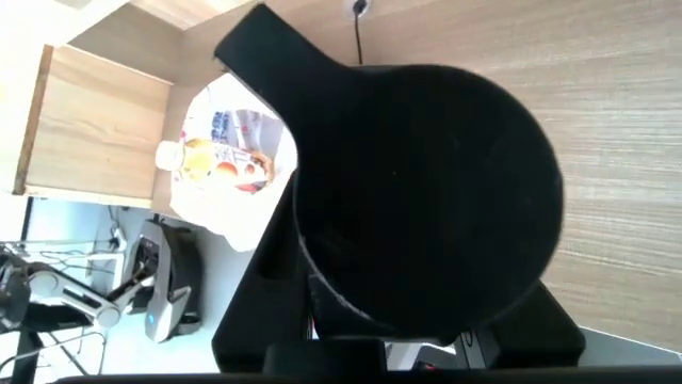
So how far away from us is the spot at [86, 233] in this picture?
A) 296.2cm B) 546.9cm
A
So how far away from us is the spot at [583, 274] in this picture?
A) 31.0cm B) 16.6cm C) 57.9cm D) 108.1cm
A
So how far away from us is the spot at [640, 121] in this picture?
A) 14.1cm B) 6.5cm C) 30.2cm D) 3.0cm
C
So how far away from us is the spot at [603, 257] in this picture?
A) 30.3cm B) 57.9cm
A
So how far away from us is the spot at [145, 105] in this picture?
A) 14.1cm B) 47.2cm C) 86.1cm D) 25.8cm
C
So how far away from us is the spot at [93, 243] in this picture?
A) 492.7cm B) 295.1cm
B
